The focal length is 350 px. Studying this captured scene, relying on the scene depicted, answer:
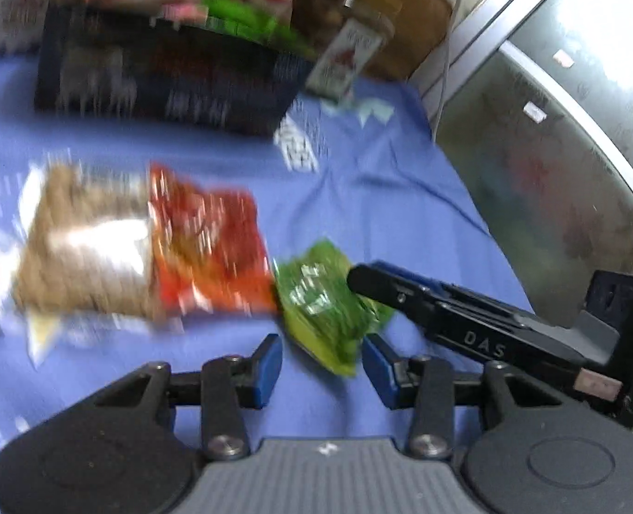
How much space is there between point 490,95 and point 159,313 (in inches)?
24.05

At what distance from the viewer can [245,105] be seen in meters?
0.24

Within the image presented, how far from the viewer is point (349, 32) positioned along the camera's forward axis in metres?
0.34

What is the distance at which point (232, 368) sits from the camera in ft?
0.32

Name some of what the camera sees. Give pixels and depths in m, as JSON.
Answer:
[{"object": "green snack packet", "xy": [319, 303], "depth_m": 0.177}, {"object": "grey cabinet", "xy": [573, 153], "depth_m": 0.413}, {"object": "brown packet", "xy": [88, 245], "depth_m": 0.132}, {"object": "red packet", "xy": [213, 245], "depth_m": 0.174}, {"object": "blue cloth", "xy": [365, 185], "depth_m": 0.310}]

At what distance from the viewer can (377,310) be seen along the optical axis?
203 millimetres

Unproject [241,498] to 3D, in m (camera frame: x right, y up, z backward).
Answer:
(-0.013, -0.040, -0.045)

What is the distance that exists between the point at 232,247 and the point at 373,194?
6.68 inches

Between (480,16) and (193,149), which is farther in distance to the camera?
(480,16)

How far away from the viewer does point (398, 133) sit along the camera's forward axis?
0.43 meters

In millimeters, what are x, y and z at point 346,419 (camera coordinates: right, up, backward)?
(15, -84, -164)

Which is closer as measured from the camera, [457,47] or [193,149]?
[193,149]

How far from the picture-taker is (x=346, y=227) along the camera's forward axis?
255 mm

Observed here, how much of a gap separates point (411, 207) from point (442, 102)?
1.078 ft

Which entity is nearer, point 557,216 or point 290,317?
point 290,317

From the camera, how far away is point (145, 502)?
4.1 centimetres

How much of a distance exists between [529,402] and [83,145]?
248mm

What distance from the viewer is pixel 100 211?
0.14 meters
